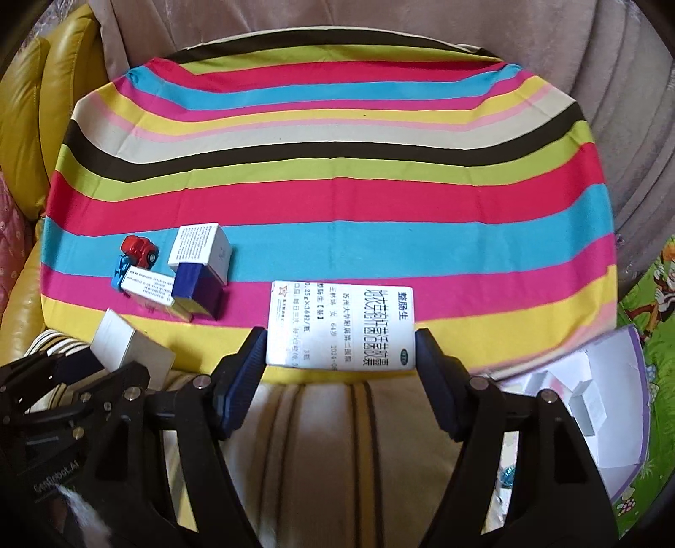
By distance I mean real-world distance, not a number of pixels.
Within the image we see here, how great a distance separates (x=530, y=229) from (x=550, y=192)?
0.07m

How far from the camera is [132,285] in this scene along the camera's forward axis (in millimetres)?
166

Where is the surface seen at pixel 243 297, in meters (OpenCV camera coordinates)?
(-0.079, 0.028, 0.201)

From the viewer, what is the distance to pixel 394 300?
11.1 cm

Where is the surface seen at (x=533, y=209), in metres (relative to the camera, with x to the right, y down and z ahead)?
(0.234, -0.066, 0.247)

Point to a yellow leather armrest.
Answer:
[25,126]

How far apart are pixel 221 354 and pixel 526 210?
0.35 m

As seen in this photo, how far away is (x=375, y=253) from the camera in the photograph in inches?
8.93

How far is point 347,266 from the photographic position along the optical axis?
21.9 cm

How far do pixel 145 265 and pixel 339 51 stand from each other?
20.28 inches

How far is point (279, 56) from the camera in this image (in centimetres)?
40.8

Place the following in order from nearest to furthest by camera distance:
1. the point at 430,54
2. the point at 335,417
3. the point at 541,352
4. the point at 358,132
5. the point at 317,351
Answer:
the point at 317,351
the point at 335,417
the point at 541,352
the point at 358,132
the point at 430,54

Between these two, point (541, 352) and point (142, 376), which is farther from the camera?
point (541, 352)

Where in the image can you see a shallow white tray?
[626,383]

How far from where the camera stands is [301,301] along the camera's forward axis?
0.11m

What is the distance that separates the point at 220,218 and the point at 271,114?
0.25 meters

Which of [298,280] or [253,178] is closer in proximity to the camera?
[298,280]

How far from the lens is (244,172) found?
0.945 ft

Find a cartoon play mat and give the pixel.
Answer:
(658,295)

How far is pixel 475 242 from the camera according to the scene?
23.5 centimetres
